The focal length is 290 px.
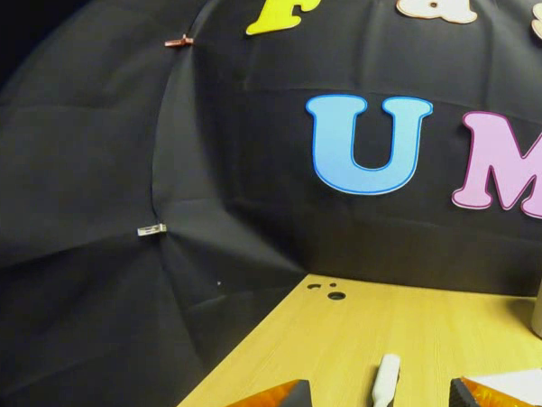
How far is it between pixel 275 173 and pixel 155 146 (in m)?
0.411

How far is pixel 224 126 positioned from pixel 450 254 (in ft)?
2.632

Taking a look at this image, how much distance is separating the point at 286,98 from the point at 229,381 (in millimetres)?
773

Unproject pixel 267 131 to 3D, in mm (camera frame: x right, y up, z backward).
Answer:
(-23, 234, -818)

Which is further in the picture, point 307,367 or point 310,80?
point 310,80

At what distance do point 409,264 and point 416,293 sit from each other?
4.29 inches

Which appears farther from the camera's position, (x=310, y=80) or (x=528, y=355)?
(x=310, y=80)

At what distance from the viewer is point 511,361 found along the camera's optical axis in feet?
1.134

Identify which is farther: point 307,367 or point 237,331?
point 237,331

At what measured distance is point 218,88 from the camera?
85.9cm

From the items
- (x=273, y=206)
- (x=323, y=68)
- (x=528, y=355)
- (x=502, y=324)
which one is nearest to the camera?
(x=528, y=355)

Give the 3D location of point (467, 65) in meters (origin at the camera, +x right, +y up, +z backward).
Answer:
(0.433, 0.436, -0.536)

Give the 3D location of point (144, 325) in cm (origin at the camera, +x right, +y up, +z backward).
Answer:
(-43.1, -38.1, -77.5)

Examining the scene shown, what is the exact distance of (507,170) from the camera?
1.790 feet

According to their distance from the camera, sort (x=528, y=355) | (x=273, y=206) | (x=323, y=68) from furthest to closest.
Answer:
(x=273, y=206) > (x=323, y=68) > (x=528, y=355)

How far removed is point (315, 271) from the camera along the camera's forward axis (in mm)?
883

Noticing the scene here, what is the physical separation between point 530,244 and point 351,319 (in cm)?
56.9

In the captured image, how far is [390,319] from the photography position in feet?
2.028

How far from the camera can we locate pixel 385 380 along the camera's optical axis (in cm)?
34.2

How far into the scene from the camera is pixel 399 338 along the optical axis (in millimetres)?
525

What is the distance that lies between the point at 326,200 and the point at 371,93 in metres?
0.354

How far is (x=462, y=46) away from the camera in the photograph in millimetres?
527

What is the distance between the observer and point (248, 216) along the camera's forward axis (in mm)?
913
